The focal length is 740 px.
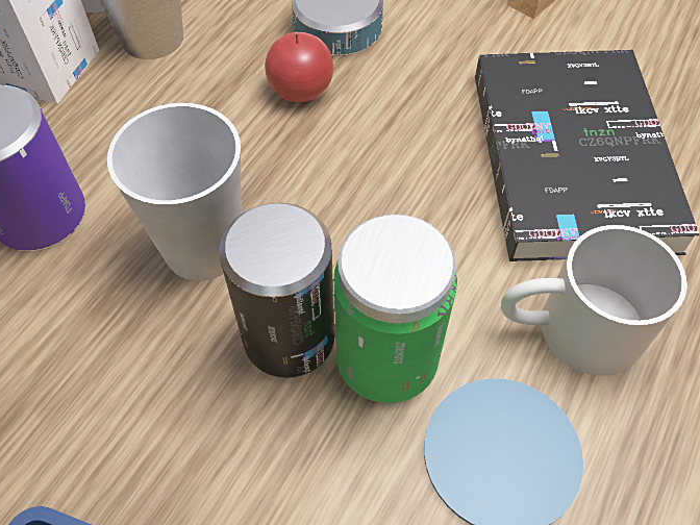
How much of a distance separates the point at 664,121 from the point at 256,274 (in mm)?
418

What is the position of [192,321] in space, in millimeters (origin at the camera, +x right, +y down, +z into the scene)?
(-116, 43, 540)

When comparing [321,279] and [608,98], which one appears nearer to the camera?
[321,279]

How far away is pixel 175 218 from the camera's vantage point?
1.546ft

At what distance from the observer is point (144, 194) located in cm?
52.7

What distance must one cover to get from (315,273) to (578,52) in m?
0.37

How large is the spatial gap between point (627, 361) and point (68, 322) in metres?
0.40

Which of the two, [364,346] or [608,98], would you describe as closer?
[364,346]

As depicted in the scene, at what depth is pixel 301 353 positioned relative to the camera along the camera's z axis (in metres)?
0.48

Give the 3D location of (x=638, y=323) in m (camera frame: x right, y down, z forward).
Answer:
(0.176, 0.037, 0.454)

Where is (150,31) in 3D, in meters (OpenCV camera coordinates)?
(-0.178, -0.206, 0.656)

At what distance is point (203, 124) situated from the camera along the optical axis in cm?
50.9

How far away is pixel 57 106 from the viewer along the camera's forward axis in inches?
25.78

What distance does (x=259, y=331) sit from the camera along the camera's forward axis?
0.46m

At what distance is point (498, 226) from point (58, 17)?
40.7cm

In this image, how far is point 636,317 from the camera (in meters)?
0.54

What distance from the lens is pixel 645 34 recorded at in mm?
705

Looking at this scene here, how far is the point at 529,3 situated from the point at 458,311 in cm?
34.0

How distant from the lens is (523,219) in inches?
21.89

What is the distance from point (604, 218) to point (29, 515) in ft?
1.43
